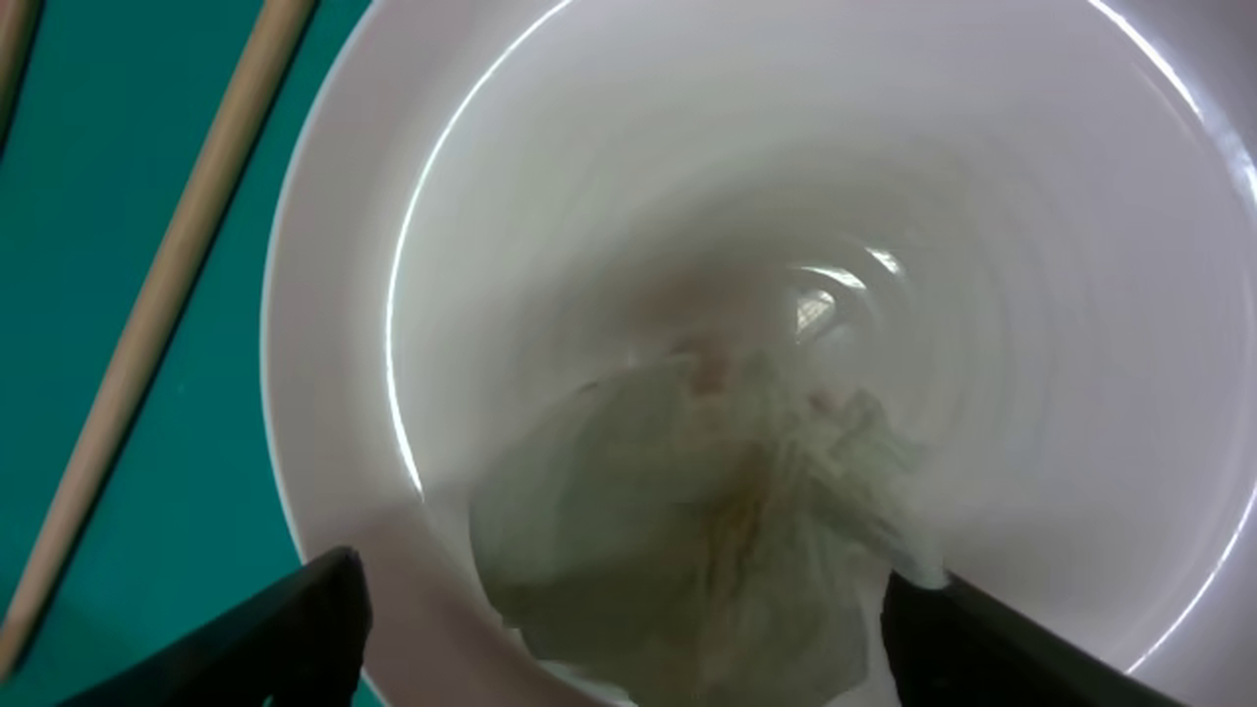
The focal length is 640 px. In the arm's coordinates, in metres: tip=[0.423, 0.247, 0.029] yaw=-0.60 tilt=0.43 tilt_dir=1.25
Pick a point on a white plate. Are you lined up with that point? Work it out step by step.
White plate: at (967, 150)
Spot straight below the gripper: (634, 547)
Error right in the image ≈ 0.059 m
Error up in the image ≈ 0.071 m
Image right, in the arm's axes = (cos(yaw), sin(yaw)) = (cos(-0.60), sin(-0.60)) = (0.825, -0.565)
Image up, in the arm's axes = (-sin(yaw), cos(yaw)) = (0.565, 0.825)
Move = error right * image right + error up * image up = 0.059 * (0.825, -0.565) + 0.071 * (0.565, 0.825) = (0.089, 0.025) m
Target = tip + move = (0.423, 0.247) + (0.089, 0.025) = (0.512, 0.272) m
Length of the move = sqrt(0.089^2 + 0.025^2) = 0.092 m
Lined up (within 0.02 m)? 0.092 >= 0.02, so no
